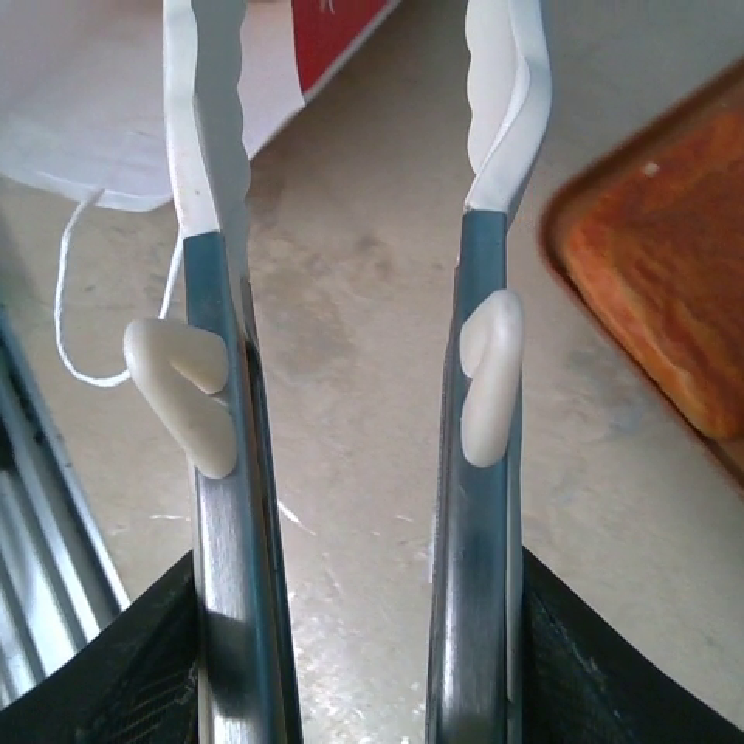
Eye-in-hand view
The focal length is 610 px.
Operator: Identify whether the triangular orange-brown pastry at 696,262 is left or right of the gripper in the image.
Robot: The triangular orange-brown pastry at 696,262? right.
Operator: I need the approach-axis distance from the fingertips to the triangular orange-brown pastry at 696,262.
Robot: That'd be 15.8 centimeters.
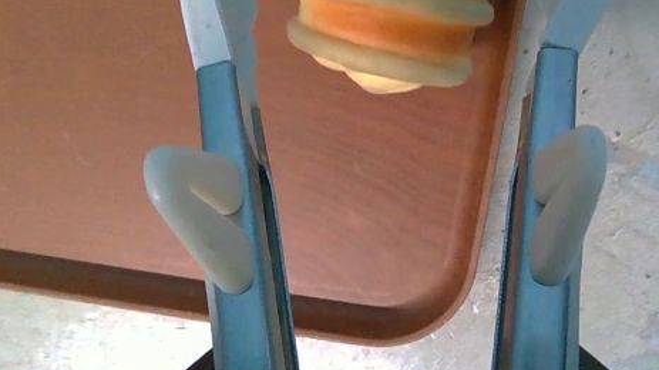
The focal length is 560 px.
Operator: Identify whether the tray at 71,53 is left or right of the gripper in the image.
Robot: The tray at 71,53? left.
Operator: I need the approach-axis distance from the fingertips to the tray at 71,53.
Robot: That'd be 12.3 centimeters.
